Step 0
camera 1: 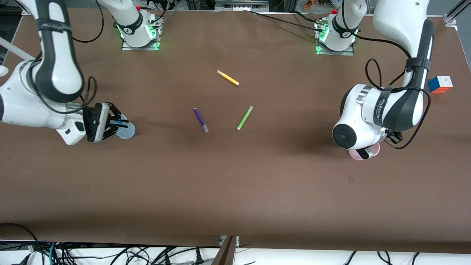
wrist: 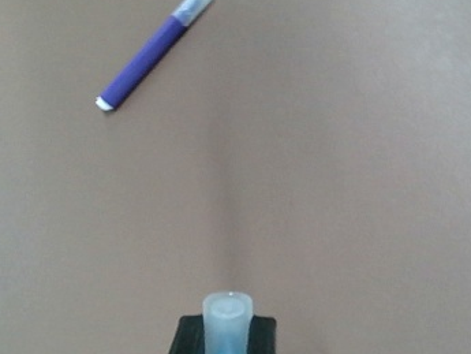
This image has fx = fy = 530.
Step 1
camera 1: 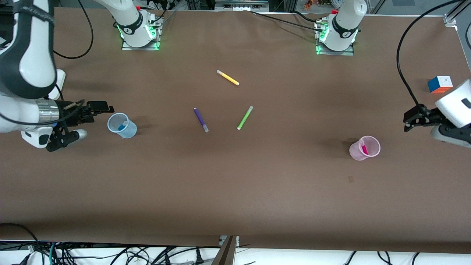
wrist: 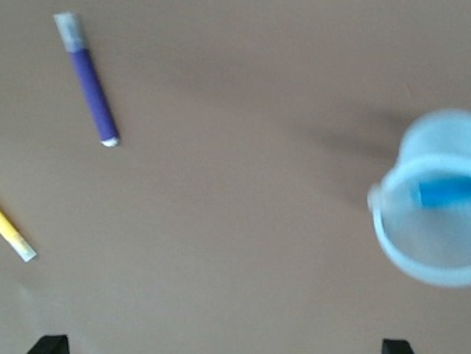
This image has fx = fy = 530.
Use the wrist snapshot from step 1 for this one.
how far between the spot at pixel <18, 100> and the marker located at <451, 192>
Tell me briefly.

It's about 44.6 centimetres.

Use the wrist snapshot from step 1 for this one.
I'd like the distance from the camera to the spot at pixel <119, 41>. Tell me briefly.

Roughly 49.0 centimetres from the viewpoint.

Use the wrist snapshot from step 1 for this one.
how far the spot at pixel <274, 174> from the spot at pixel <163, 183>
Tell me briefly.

Around 12.3 centimetres, point to point.

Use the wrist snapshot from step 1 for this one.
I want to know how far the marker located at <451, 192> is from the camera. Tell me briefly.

The marker located at <451, 192> sits about 38.8 centimetres away.

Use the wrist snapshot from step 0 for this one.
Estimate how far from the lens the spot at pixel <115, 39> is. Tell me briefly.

Somewhere near 46.4 centimetres.

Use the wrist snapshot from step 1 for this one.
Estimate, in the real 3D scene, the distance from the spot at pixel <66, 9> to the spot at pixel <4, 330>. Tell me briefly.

It's about 49.7 centimetres.

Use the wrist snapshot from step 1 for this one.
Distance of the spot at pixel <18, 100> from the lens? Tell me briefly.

57.5 centimetres from the camera.

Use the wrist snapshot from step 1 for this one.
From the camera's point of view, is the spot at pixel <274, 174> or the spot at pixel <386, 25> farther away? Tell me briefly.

The spot at pixel <274, 174> is more distant.

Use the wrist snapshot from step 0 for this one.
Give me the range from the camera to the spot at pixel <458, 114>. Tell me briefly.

34.4 centimetres, roughly.

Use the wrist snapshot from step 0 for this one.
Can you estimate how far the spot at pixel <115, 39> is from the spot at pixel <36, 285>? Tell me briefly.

Estimated: 21.8 centimetres.

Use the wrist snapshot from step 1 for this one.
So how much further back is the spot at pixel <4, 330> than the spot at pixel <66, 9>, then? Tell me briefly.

The spot at pixel <4, 330> is farther by 27.8 centimetres.

